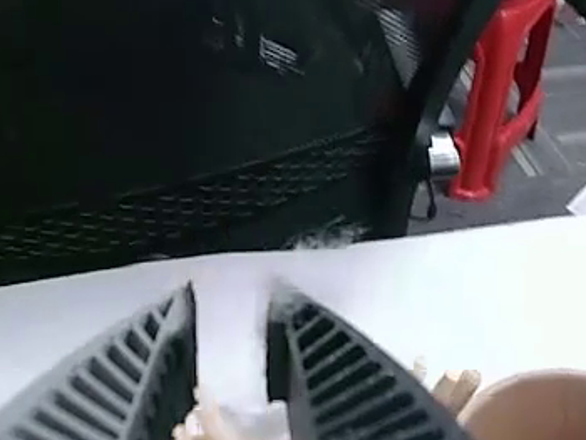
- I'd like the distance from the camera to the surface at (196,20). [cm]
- I'd estimate 44.5cm.
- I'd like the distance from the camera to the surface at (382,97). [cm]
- I'd estimate 60.2cm.
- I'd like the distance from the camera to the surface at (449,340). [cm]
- I'd estimate 42.3cm.
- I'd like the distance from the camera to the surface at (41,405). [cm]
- I'd estimate 9.6cm.
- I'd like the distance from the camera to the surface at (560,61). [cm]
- I'd estimate 186.8cm.
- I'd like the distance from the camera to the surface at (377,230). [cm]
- I'd estimate 74.1cm.
